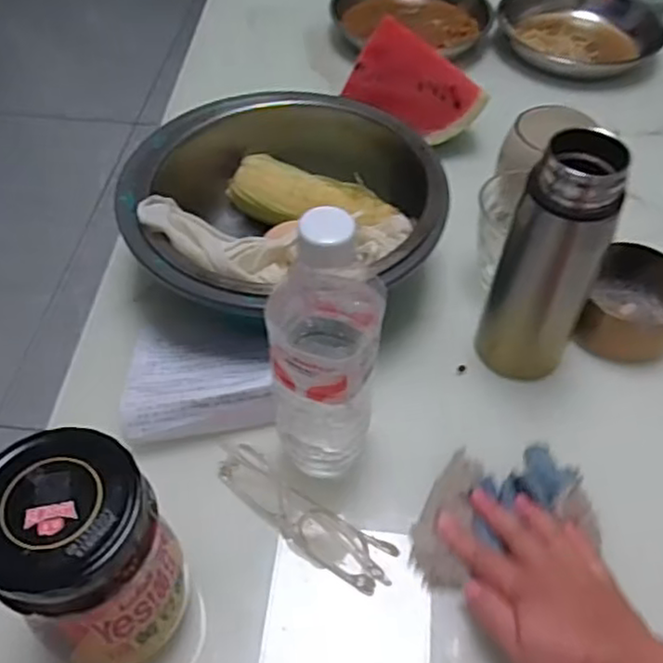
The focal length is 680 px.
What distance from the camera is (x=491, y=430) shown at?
53.6cm

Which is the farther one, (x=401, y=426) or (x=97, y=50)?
(x=97, y=50)

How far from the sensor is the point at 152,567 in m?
0.370

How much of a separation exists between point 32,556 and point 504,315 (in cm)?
37.3

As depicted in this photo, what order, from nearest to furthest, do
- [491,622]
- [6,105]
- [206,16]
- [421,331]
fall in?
[491,622] → [421,331] → [206,16] → [6,105]

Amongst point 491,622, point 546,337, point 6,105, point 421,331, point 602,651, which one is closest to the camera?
point 602,651

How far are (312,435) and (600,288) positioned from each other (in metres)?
0.324

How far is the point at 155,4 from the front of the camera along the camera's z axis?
1.903 metres

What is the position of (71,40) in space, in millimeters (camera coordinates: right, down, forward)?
(-736, -823, 1917)

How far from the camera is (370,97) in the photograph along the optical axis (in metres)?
0.686

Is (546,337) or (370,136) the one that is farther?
(370,136)

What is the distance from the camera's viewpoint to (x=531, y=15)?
0.892 metres

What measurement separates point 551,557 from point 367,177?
0.365 m

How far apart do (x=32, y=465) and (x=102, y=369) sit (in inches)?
8.63

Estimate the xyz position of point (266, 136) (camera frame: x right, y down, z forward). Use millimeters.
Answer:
(-64, -193, 669)

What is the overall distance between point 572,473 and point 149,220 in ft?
1.210

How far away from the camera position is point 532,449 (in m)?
0.514

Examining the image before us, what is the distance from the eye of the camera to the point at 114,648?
37.4 centimetres

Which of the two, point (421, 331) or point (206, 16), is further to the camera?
point (206, 16)

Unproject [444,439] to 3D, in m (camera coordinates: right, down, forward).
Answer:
(0.087, 0.084, 0.526)

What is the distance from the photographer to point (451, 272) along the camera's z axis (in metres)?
0.646

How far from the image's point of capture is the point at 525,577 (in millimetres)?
429

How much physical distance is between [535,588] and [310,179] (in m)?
0.384
